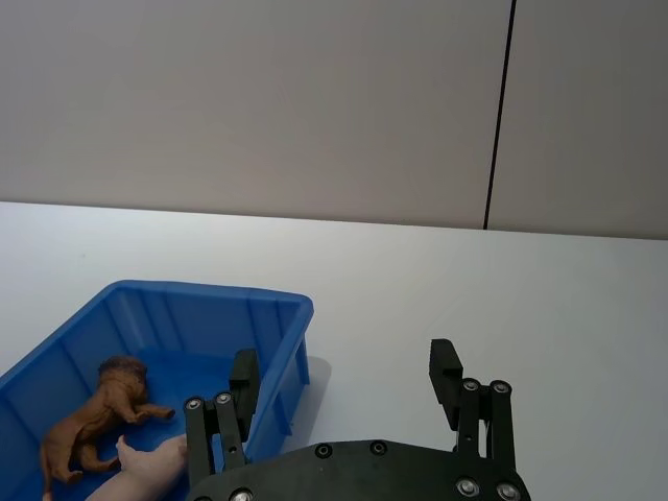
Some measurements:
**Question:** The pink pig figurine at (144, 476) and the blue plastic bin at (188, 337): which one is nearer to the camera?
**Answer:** The pink pig figurine is the nearer one.

